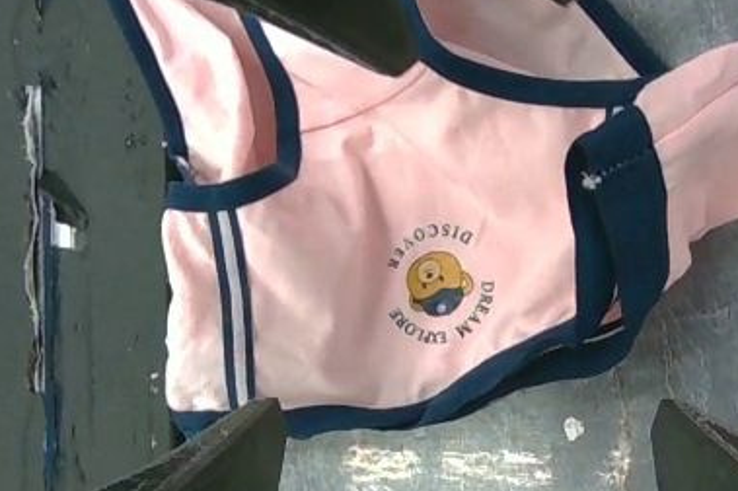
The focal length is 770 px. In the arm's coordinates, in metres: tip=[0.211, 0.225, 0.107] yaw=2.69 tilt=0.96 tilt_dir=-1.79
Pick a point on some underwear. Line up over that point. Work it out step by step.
Underwear: pixel (427, 242)
Going straight down, the gripper lands at: (565, 401)
Offset right in the image ~ -0.046 m
Offset up in the image ~ 0.053 m
Image right, in the arm's axes = (cos(yaw), sin(yaw)) = (cos(2.69), sin(2.69)) = (-0.900, 0.436)
Image up, in the arm's axes = (-sin(yaw), cos(yaw)) = (-0.436, -0.900)
Move = offset right * image right + offset up * image up = -0.046 * (-0.900, 0.436) + 0.053 * (-0.436, -0.900) = (0.018, -0.068) m
Goal = tip + move = (0.211, 0.225) + (0.018, -0.068) = (0.229, 0.157) m
Length of the move = sqrt(0.018**2 + (-0.068)**2) = 0.070 m
Lined up already (within 0.02 m)? 0.070 >= 0.02, so no
